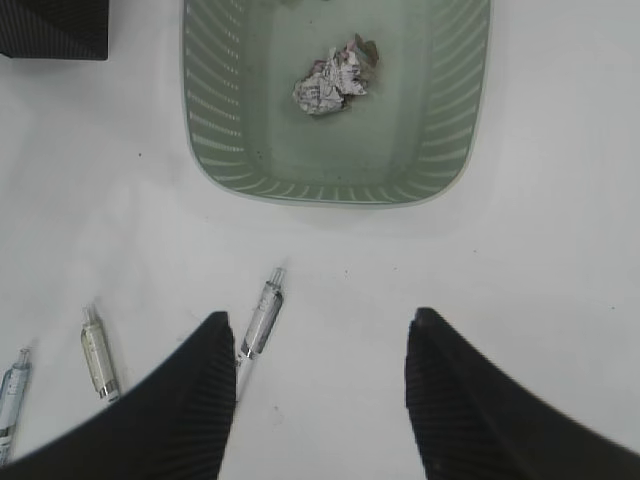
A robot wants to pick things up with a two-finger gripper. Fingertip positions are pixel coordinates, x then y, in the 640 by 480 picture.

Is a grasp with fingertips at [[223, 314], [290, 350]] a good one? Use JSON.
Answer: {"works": true}

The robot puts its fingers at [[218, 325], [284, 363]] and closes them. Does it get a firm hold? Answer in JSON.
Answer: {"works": true}

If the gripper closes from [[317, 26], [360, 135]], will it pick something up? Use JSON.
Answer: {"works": false, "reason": "blocked"}

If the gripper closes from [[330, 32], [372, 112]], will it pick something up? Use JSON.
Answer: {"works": true}

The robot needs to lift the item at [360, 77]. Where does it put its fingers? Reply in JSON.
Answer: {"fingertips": [[306, 52], [383, 91]]}

